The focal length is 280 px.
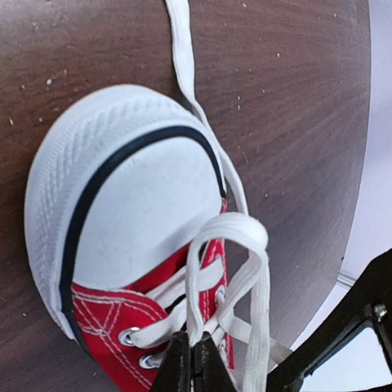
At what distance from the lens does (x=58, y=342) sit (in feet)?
0.378

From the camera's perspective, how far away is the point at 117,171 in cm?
6.4

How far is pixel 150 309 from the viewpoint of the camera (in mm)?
86

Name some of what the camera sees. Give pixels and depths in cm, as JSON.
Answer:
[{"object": "white rubber toe cap", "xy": [135, 204], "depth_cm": 7.1}]

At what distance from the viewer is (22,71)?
0.247 ft

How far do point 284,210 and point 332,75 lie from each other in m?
0.155

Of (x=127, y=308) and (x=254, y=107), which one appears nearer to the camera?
(x=127, y=308)

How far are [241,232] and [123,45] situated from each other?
86 mm

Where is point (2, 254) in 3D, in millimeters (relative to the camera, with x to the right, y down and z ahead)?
(-74, 23, 88)

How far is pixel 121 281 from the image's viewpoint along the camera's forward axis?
0.251 feet

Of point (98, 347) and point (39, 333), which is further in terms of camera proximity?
point (39, 333)

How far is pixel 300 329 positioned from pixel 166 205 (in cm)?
55.6

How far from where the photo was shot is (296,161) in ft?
0.772

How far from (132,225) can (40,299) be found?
2.78 inches

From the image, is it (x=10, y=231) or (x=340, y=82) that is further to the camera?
(x=340, y=82)

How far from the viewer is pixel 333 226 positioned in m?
0.406

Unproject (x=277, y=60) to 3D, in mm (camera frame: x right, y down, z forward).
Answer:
(58, -95, 175)

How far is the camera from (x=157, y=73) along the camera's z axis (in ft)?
0.376
